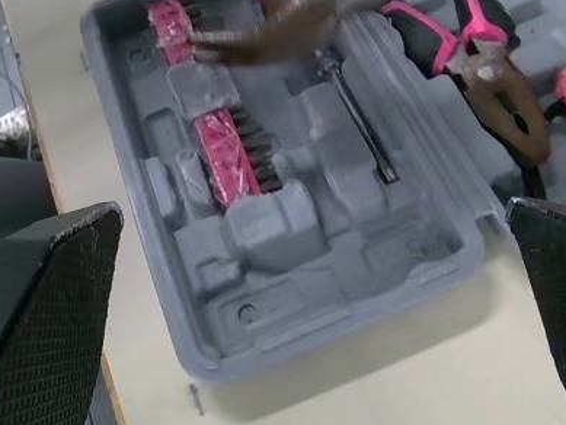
measured depth of pixel (473, 200) - 224 millimetres
closer to viewer pixel (451, 144) vs pixel (53, 173) - pixel (451, 144)
pixel (15, 16) distance from viewpoint - 317 millimetres
viewer distance to pixel (393, 15) - 264 millimetres
